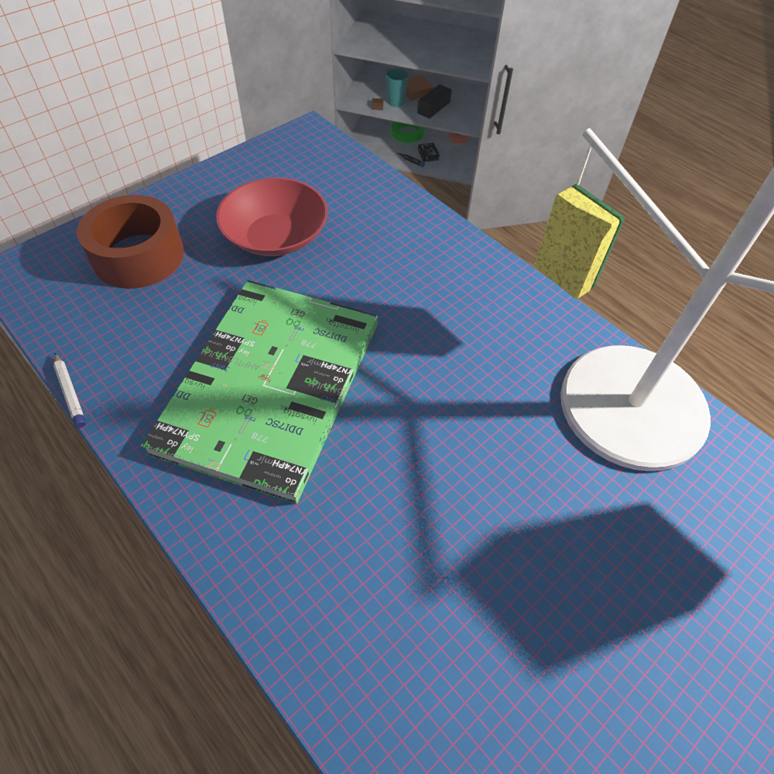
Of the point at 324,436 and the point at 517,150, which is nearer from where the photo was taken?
the point at 324,436

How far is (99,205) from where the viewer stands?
0.714 metres

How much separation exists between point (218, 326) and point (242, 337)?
31mm

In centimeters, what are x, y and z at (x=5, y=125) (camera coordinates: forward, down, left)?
(87.6, -37.0, 54.1)

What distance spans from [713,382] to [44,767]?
1603mm

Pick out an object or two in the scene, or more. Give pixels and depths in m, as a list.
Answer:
- pencil [69, 392]: 0.613 m
- book [265, 391]: 0.612 m

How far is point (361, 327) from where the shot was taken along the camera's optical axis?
0.662 m

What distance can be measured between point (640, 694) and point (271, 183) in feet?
2.184

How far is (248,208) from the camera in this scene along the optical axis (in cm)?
77.0

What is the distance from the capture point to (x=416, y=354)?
0.664 meters

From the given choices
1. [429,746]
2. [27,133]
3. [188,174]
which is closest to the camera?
[429,746]

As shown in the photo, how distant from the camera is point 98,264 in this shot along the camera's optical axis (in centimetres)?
68.3

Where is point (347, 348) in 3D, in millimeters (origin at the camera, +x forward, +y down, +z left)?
(645, -40, 42)

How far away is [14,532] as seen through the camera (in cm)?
126.6

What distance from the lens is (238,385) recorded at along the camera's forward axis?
0.615m

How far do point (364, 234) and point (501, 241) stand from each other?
1117mm

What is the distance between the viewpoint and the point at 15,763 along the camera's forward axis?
1039 millimetres

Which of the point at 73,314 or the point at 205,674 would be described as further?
the point at 205,674
